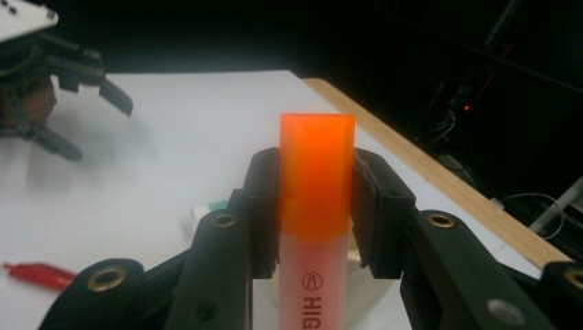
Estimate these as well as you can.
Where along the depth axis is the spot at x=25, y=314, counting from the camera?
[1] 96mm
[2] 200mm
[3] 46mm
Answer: [2] 200mm
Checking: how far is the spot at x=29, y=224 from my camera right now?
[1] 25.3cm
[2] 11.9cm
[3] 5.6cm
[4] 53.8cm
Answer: [1] 25.3cm
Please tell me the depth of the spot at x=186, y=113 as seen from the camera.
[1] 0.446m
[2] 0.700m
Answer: [1] 0.446m
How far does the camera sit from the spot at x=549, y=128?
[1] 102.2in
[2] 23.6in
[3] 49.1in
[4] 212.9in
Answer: [3] 49.1in
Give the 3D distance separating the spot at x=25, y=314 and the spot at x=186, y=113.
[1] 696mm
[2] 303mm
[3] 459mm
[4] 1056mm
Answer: [2] 303mm
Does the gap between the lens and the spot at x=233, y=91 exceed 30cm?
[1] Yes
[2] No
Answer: [1] Yes
